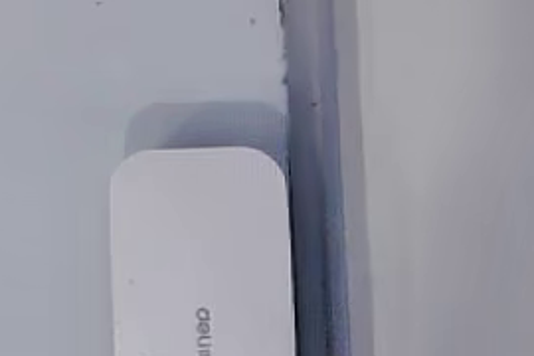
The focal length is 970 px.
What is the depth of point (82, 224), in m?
0.36
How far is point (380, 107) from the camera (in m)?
0.36
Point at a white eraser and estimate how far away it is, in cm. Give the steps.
Pixel: (198, 216)
Endpoints: (116, 345), (294, 339)
Size in pixels = sqrt((294 - 116)^2 + (345 - 339)^2) = 178 px
Physical size ≈ 6.3 cm
Depth = focal length * physical size / size in pixels = 970 * 6.3 / 178 = 34.3 cm
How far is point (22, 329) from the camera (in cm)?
36.0
